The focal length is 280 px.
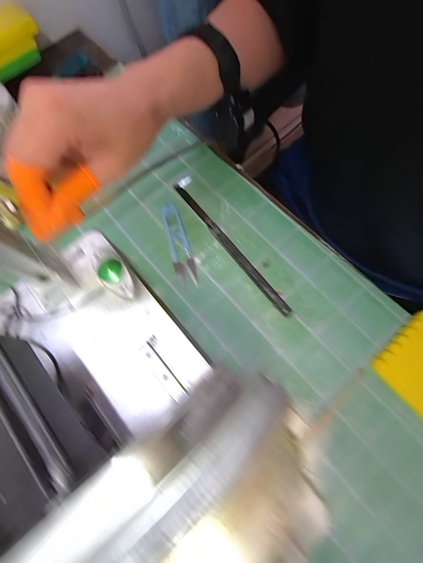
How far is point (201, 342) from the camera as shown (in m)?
0.298

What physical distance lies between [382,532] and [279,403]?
0.805ft

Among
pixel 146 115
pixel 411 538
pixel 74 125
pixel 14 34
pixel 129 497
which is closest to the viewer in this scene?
pixel 129 497

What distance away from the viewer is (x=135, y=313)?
30.5 cm

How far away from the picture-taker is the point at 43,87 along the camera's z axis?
0.182 m

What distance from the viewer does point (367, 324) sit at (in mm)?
300

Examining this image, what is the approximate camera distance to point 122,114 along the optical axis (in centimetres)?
20.3

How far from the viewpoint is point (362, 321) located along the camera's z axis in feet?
0.986

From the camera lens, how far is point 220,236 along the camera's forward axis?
0.330 meters

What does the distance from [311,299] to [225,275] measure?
0.313 feet

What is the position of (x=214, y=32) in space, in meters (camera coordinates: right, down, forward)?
(0.003, -0.230, 0.254)

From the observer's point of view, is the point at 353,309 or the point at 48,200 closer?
the point at 48,200

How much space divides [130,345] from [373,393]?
242 mm

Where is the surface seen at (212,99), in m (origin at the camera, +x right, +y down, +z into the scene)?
(0.001, -0.187, 0.285)

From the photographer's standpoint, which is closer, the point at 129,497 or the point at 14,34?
the point at 129,497

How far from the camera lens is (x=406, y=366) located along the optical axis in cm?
28.0

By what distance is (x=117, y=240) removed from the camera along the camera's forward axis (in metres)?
0.325

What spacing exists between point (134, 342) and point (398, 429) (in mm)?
262

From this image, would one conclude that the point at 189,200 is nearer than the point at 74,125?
No

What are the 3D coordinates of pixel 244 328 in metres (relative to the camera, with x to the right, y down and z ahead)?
(0.034, 0.049, 0.305)

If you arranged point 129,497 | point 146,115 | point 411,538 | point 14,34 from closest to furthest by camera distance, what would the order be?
point 129,497, point 146,115, point 411,538, point 14,34

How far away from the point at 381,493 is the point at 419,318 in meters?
0.165

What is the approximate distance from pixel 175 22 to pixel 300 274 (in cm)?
44.6
